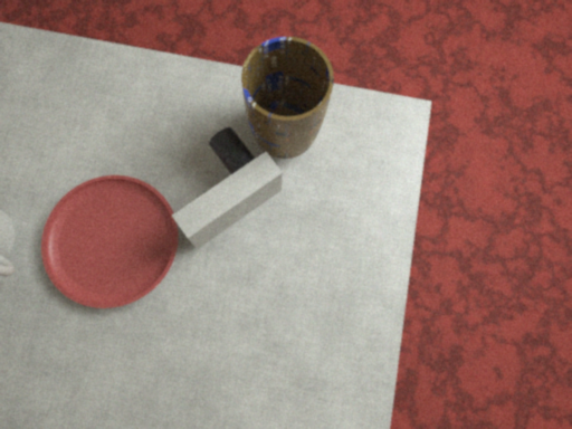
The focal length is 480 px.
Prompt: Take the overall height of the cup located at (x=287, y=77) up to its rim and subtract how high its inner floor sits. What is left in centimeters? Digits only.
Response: 10.9

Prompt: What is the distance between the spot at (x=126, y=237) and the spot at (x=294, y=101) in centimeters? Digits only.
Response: 24.1

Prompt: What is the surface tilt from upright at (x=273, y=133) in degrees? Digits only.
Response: 1

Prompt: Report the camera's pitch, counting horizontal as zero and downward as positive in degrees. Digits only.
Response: 76

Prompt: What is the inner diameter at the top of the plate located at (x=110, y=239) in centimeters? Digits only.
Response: 13.4

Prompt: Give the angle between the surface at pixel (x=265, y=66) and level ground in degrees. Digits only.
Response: 89

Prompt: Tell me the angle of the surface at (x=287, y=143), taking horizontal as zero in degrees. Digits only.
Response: 87

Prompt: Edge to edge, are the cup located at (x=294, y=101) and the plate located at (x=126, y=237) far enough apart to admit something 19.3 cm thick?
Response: No

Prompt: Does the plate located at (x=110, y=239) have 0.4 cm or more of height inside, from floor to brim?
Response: Yes

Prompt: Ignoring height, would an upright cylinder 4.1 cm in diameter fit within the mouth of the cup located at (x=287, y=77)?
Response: Yes

